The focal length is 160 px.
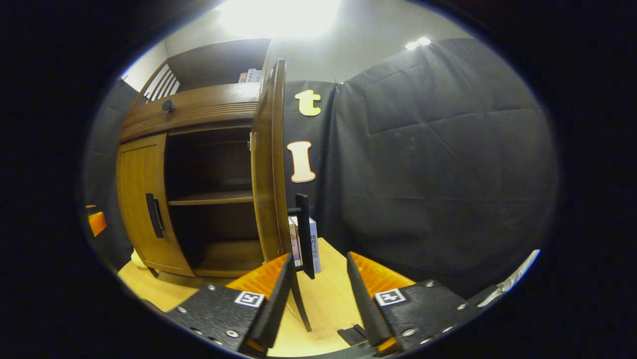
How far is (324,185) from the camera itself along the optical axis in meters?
1.197

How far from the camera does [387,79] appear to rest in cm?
68.9

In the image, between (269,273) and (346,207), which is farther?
(346,207)

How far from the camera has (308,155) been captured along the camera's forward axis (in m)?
1.159

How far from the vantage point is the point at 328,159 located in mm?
1177

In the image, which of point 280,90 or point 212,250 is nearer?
point 280,90

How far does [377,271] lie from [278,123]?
0.552ft

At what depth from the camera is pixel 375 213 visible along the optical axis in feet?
2.534

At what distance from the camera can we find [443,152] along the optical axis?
493 mm

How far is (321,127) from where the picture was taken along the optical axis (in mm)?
1184

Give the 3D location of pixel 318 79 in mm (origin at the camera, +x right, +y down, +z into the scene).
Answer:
(-9, -1091, 1194)

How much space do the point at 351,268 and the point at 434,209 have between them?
0.615 m

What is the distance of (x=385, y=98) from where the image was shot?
0.715 metres

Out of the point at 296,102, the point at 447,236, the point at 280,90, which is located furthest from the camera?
the point at 296,102

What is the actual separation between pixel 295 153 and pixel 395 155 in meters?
0.699

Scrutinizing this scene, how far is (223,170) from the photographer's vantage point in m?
0.643

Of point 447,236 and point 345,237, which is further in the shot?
point 345,237

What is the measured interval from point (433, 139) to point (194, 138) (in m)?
0.910

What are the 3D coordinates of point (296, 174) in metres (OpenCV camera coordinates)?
(-0.164, -0.073, 1.138)

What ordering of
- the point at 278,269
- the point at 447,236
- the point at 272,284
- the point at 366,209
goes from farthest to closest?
the point at 366,209, the point at 447,236, the point at 278,269, the point at 272,284

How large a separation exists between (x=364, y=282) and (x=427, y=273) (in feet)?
2.421

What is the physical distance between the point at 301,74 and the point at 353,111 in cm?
75.5

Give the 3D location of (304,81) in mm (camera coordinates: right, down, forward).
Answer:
(-138, -1037, 1163)
